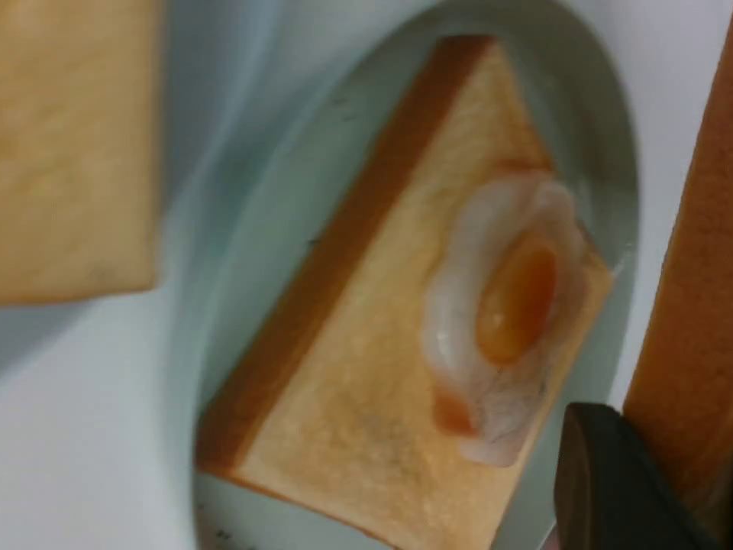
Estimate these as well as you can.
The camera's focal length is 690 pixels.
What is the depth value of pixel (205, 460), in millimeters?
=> 141
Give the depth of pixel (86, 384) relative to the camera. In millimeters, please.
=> 129
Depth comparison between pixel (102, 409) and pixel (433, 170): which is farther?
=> pixel (433, 170)
